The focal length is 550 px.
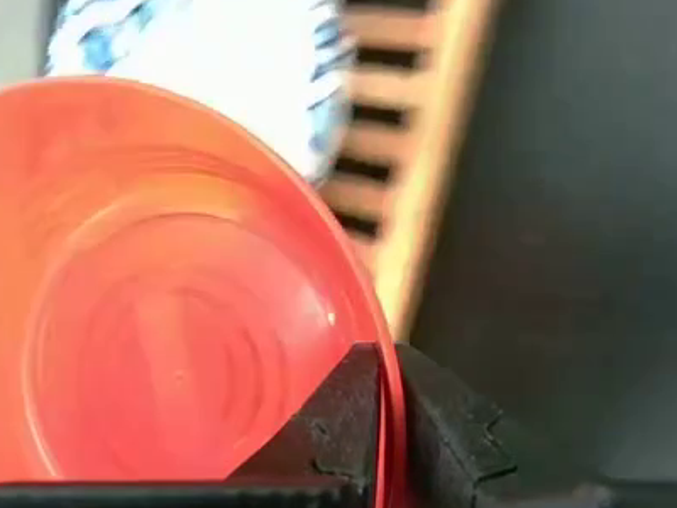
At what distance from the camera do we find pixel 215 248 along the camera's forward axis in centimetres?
14.5

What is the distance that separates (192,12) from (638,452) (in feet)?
0.992

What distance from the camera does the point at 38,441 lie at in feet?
0.506

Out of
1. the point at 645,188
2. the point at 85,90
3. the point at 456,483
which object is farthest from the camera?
the point at 645,188

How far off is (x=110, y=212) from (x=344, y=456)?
11.2cm

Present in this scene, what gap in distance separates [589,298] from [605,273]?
0.52 inches

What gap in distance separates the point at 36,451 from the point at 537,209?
0.219 meters

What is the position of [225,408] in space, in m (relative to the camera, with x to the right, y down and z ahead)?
(-0.030, 0.041, 0.145)

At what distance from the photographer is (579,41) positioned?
0.789ft

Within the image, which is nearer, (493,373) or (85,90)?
(85,90)

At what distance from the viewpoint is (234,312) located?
0.474 ft

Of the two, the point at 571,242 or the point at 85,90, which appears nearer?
the point at 85,90

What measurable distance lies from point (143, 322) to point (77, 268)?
0.025 metres

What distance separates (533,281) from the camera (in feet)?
0.844

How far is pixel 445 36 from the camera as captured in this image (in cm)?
24.0

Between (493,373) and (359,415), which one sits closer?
(359,415)

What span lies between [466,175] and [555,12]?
0.080m

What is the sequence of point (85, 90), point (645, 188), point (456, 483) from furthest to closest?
point (645, 188) → point (85, 90) → point (456, 483)

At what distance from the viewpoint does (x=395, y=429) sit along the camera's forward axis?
8.9cm

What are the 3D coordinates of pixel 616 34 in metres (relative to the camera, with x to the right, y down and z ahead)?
(0.117, -0.092, 0.234)

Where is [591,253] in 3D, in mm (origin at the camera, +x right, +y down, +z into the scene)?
(113, 0, 245)

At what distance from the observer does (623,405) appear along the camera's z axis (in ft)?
0.797

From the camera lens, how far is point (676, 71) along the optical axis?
0.736ft
